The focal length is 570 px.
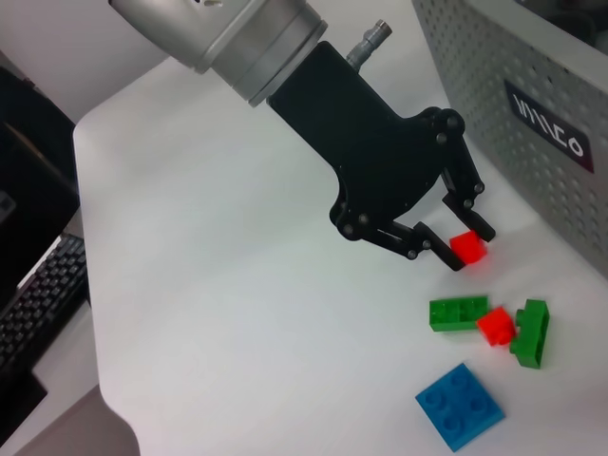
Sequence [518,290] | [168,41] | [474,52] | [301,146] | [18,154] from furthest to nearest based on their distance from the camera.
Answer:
[18,154]
[301,146]
[518,290]
[474,52]
[168,41]

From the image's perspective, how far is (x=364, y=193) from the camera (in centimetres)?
27.3

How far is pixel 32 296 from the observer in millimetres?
809

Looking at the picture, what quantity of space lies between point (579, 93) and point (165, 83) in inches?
20.22

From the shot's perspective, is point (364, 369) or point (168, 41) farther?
point (364, 369)

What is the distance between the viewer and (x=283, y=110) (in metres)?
0.255

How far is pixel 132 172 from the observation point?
1.826 feet

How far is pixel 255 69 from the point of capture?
0.243 m

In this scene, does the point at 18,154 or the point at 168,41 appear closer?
the point at 168,41

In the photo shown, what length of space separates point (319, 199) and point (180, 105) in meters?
0.241

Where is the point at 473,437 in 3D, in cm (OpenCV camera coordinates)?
(7.8, 9.9, 27.8)

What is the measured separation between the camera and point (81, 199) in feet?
1.862

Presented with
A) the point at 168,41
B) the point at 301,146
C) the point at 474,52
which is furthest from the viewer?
the point at 301,146

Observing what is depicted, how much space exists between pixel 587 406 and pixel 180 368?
24.6 cm

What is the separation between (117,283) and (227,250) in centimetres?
10.3

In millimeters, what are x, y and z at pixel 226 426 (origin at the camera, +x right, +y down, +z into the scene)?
(-50, 117, 347)

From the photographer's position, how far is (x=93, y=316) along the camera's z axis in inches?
18.02

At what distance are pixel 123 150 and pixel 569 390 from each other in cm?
46.9

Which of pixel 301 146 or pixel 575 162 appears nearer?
pixel 575 162

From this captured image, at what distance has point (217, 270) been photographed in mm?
428

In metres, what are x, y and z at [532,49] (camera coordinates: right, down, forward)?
(0.079, -0.064, 0.206)

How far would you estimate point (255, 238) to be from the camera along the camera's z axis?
0.430 m

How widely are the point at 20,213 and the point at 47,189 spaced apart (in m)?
0.046
